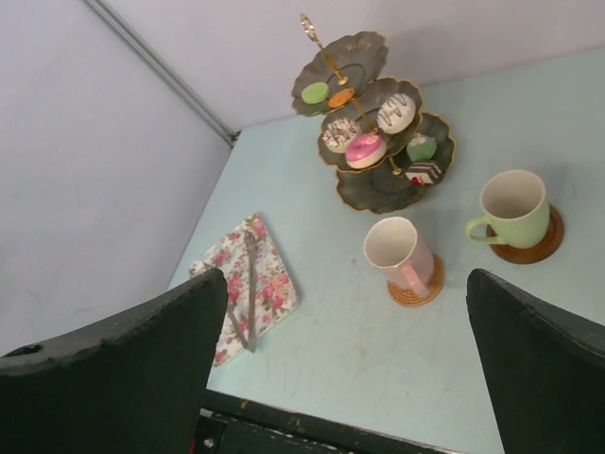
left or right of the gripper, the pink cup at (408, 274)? Right
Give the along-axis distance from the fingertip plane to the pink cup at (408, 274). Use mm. 226 mm
